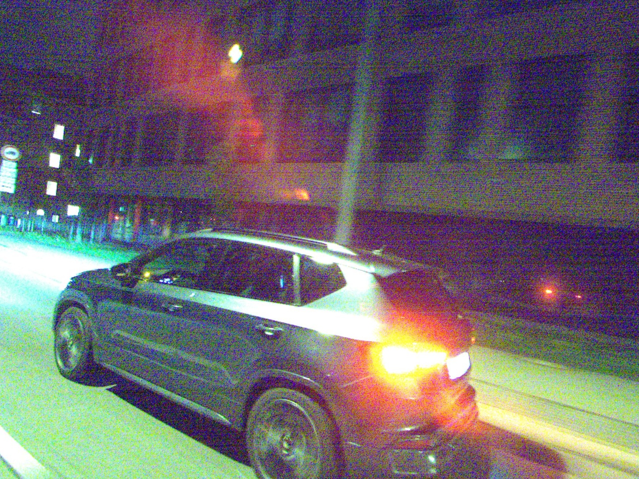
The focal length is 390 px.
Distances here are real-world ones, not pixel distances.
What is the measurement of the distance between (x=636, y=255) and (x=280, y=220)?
1303cm

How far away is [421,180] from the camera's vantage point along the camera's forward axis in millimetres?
12584

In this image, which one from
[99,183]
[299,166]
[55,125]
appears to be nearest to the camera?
[299,166]

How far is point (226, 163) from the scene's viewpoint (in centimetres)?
1380

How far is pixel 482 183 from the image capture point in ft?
37.9

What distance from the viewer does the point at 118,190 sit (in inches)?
975

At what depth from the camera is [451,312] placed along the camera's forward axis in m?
2.27

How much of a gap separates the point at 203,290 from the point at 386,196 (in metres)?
10.7

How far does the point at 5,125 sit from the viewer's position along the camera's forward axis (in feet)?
122

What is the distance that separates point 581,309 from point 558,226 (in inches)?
98.5

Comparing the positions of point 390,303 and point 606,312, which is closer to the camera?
point 390,303

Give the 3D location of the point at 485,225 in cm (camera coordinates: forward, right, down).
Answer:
(1310, 556, -44)

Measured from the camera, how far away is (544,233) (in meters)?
12.3

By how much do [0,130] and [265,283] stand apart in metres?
46.4

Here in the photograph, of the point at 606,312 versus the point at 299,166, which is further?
the point at 299,166

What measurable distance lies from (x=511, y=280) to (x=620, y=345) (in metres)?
4.22

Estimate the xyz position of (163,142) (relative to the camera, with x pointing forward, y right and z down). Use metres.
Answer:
(22.03, -8.63, -5.16)

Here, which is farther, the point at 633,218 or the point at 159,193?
the point at 159,193

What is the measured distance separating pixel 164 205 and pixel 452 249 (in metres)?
18.4

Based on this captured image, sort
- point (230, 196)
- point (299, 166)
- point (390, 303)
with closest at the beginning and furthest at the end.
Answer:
point (390, 303) < point (230, 196) < point (299, 166)

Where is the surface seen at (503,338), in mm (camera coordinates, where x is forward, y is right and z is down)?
(8114, 3825, 1990)

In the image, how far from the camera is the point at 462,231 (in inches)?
543

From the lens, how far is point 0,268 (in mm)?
10968
